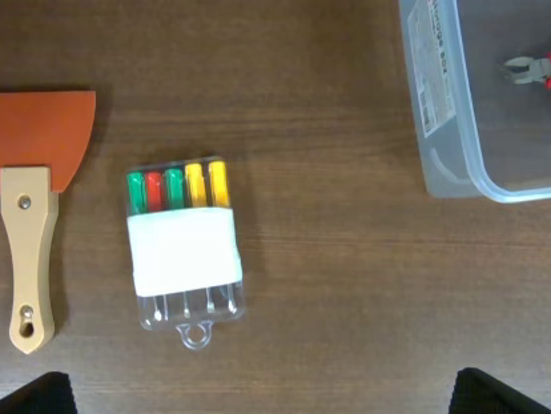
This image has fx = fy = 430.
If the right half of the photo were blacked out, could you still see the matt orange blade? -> yes
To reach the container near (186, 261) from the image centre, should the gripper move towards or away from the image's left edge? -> towards
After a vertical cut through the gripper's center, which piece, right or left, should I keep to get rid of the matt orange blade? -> right
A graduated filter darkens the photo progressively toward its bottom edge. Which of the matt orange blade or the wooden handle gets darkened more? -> the wooden handle
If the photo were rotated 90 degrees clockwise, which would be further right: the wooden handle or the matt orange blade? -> the matt orange blade
